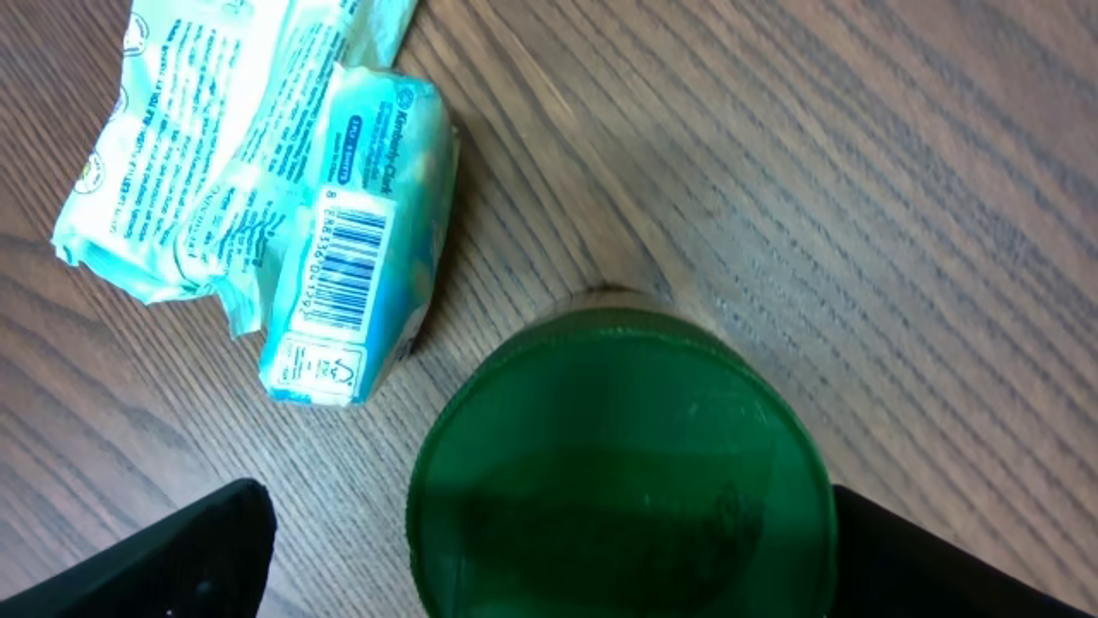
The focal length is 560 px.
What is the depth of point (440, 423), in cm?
8.0
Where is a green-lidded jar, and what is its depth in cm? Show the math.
Location: (620, 495)
Opposite edges: (419, 456), (819, 456)
Size in the image = 819 - 419 = 400 px
Actual size ≈ 5.6 cm
Depth = focal length * actual size / size in the image = 560 * 5.6 / 400 = 7.8 cm
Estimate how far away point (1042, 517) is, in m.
0.154
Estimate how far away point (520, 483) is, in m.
0.079
